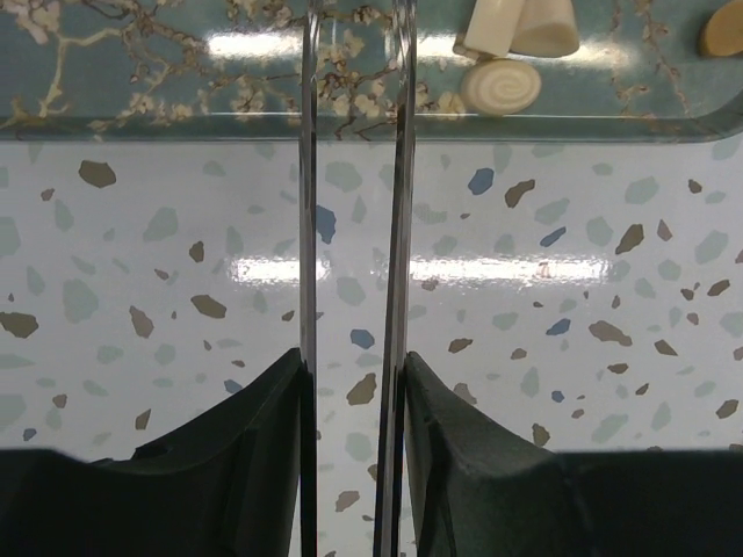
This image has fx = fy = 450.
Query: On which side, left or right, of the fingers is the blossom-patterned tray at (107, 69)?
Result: left
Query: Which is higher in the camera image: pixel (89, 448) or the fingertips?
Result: the fingertips
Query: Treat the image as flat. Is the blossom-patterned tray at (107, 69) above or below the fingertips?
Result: above
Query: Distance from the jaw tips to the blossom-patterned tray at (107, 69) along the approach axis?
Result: 14.3cm
